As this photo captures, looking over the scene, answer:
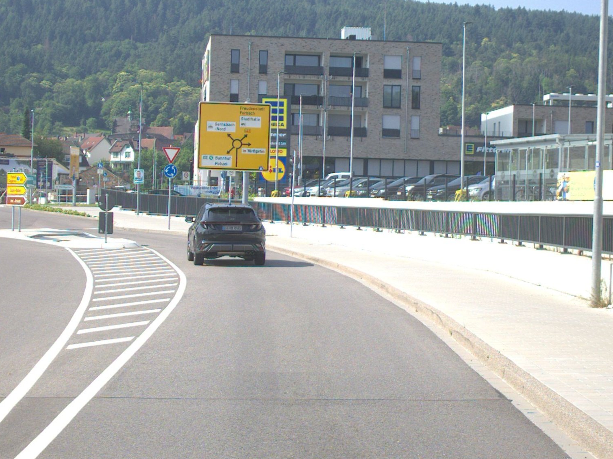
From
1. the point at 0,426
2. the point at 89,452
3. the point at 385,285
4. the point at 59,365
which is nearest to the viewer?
the point at 89,452

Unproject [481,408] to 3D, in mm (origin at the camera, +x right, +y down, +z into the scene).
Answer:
(1340, 1362, 10697)

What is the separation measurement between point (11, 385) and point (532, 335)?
249 inches

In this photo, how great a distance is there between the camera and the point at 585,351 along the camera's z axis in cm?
1396

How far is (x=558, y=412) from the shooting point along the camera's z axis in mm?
10223

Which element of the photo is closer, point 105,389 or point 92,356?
point 105,389

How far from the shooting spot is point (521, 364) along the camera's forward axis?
1274cm

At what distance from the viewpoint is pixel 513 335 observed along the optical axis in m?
15.5

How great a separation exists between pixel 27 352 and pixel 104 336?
181 centimetres

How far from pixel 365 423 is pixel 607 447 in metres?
1.94

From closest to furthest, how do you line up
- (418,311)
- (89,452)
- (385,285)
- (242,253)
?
(89,452), (418,311), (385,285), (242,253)

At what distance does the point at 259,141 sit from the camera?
5976 cm

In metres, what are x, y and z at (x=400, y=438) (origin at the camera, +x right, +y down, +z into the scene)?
(0.63, 1.41, 9.42)

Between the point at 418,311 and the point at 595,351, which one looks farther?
the point at 418,311

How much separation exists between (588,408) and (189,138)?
52.2 meters

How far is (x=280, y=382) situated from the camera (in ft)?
39.3

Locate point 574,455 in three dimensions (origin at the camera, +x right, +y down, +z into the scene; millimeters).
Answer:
(1679, 1409, 8763)

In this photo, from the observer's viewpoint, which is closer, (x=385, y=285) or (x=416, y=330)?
(x=416, y=330)

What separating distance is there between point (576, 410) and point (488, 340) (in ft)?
16.8

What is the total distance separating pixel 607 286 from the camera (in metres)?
20.2

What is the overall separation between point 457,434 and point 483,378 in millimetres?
3049

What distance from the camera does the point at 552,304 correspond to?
20.9 m

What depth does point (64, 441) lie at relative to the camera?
29.5 feet
